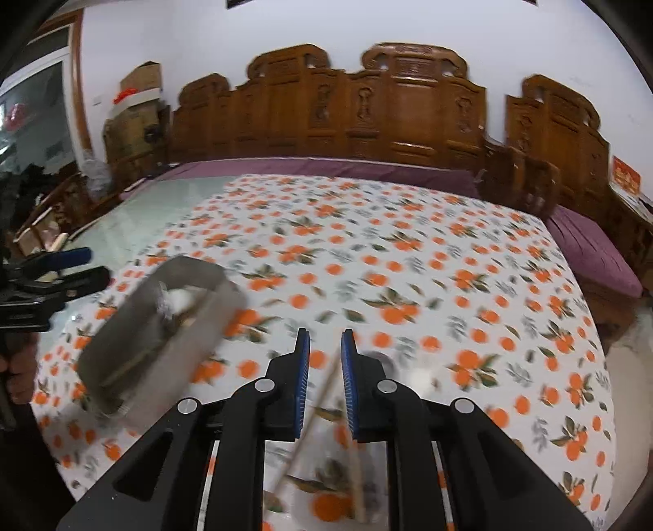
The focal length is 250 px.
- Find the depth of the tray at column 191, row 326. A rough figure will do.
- Depth: 21 cm.
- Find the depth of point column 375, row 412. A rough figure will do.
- Depth: 7 cm.
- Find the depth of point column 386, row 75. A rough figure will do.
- Depth: 90 cm.
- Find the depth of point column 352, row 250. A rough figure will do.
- Depth: 37 cm.
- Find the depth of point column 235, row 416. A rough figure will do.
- Depth: 6 cm.
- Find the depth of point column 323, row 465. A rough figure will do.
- Depth: 16 cm.
